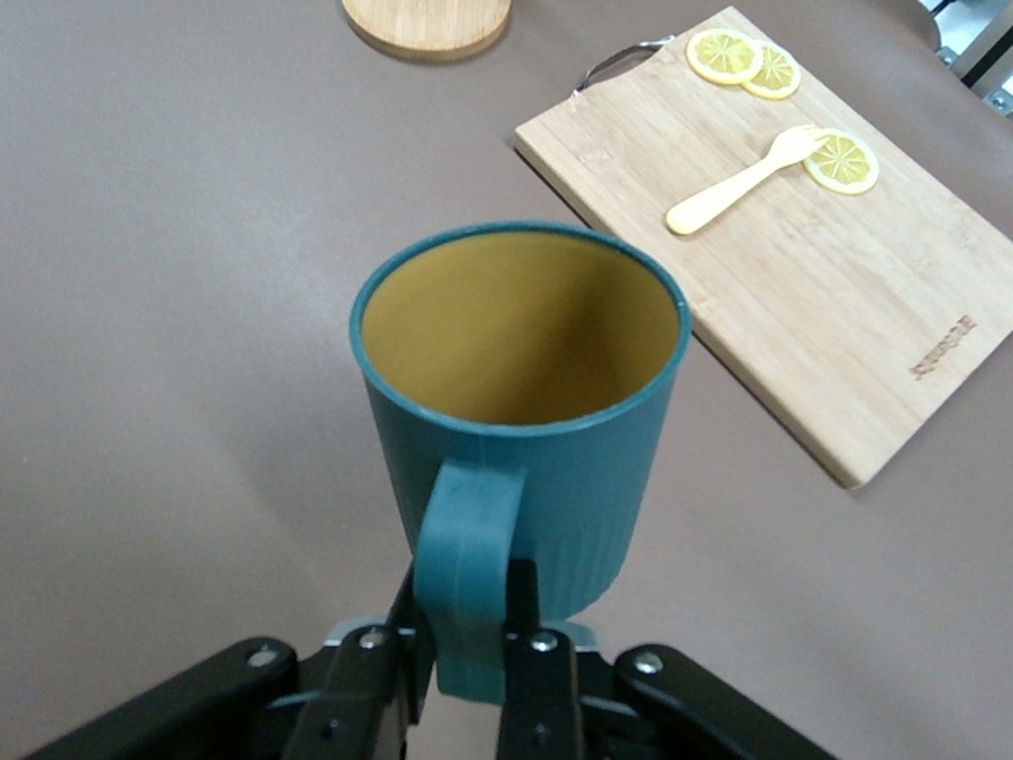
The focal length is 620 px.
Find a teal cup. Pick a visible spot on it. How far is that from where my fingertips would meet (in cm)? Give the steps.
Where the fingertips would meet: at (473, 618), depth ≈ 16.4 cm
Teal cup: at (518, 347), depth ≈ 17.8 cm
Ahead = object depth - fingertip depth = 17.8 - 16.4 = 1.4 cm
Right of the fingertips ≈ 1.2 cm
Down from the fingertips ≈ -7.4 cm
Straight-line distance = √(ahead² + right² + down²) = √(1.4² + 1.2² + (-7.4)²) = 7.6 cm
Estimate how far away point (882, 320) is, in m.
0.407
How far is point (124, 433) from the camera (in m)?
0.345
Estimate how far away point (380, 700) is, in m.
0.095
